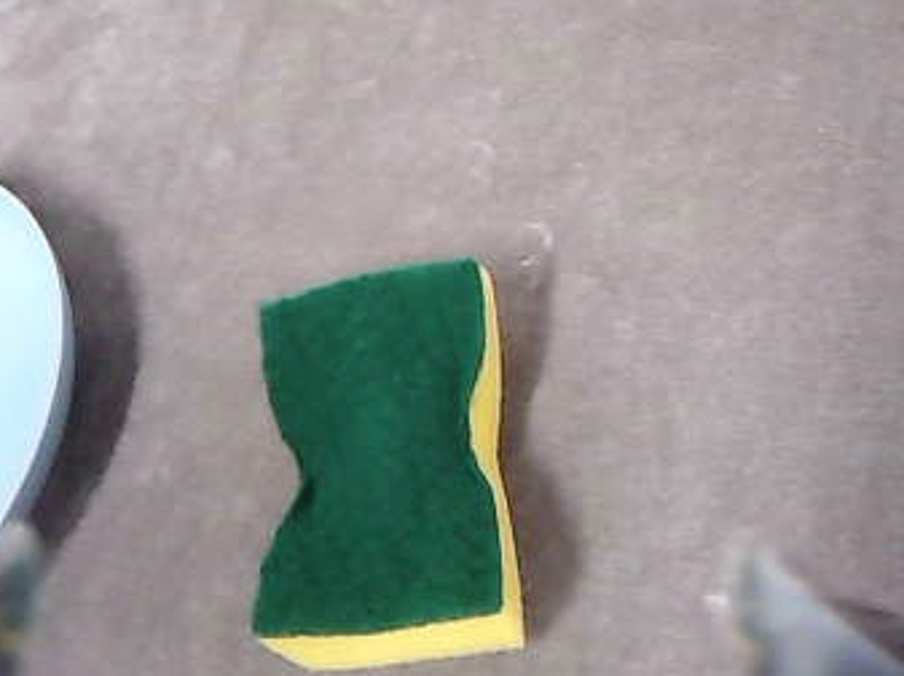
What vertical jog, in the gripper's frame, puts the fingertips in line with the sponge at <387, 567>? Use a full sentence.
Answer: The gripper's vertical error to the sponge at <387, 567>, expressed in its own frame, is 8.9 cm down.
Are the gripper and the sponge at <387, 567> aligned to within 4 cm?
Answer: nope
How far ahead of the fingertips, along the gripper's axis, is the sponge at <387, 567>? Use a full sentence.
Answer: The approach depth from the fingertips to the sponge at <387, 567> is about 14.1 cm.
